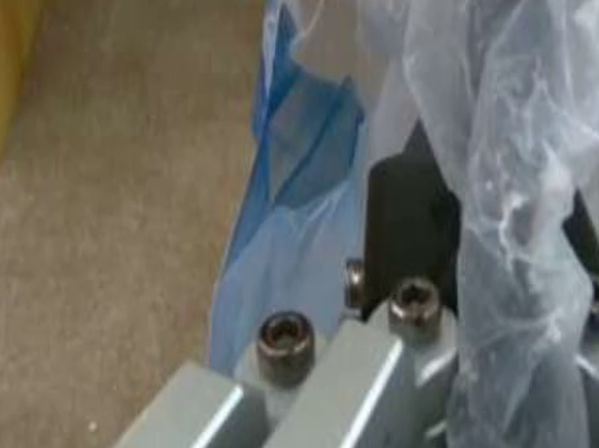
* **the bunched translucent liner at pixel (508, 107) depth estimate:** 9.2cm.
* **dist the spot at (385, 422) to the bunched translucent liner at pixel (508, 107):** 3.8cm.
* **range to the spot at (332, 94):** 17.2cm.
* **z offset the spot at (122, 118) from the spot at (385, 422):** 67.1cm.
* **depth offset the spot at (107, 101) relative to the spot at (409, 378):** 68.0cm.
